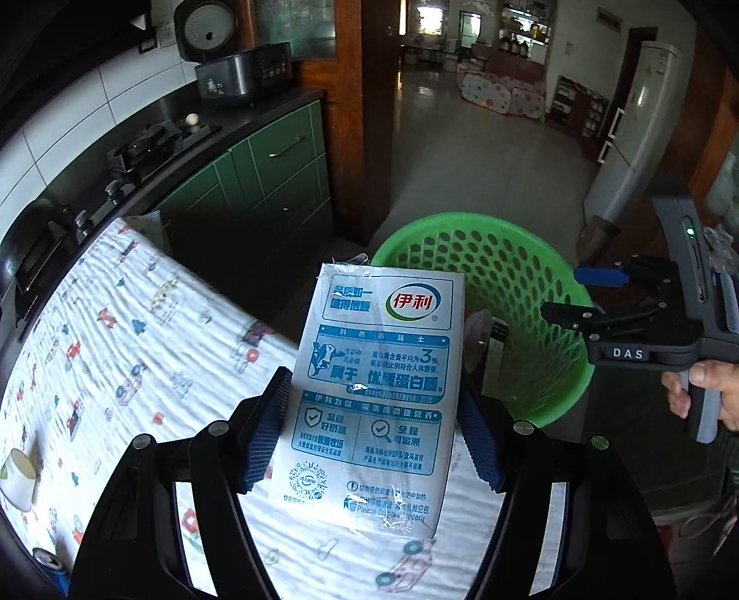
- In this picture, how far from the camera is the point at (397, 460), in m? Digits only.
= 0.084
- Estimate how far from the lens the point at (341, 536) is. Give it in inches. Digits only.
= 5.6
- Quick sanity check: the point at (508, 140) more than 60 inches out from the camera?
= Yep.
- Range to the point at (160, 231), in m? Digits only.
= 0.420
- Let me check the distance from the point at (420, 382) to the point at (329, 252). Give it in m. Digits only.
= 1.242
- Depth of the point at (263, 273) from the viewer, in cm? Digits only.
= 93.0
